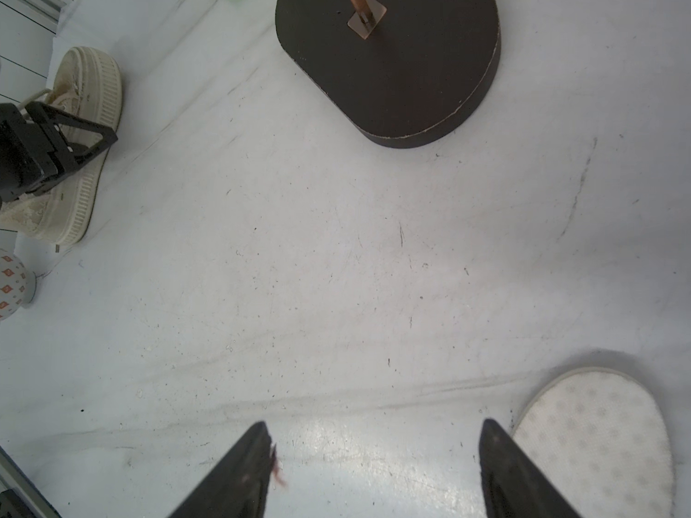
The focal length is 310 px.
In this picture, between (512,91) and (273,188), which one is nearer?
(512,91)

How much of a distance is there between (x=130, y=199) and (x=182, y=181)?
3.99 inches

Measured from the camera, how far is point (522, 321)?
0.181 meters

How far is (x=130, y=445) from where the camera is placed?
1.170 ft

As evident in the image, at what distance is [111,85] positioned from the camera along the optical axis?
0.437 metres

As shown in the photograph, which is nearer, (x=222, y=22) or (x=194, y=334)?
(x=194, y=334)

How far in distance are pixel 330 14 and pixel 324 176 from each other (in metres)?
0.126

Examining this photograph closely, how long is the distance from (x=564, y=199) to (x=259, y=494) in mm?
204

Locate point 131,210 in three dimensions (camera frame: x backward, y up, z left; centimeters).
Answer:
(-41.4, 5.7, 26.6)

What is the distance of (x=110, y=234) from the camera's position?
432 mm

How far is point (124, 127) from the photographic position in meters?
0.449

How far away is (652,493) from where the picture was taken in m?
0.142

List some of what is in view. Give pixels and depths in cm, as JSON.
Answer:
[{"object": "white insole", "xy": [597, 446], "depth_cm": 15.6}]

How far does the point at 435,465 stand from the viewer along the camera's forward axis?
0.197 m

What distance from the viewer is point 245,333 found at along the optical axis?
0.293 meters

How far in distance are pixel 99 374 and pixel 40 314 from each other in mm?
193

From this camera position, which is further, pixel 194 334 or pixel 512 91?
pixel 194 334

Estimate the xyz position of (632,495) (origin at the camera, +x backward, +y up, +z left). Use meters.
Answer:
(-0.146, -0.114, -0.149)
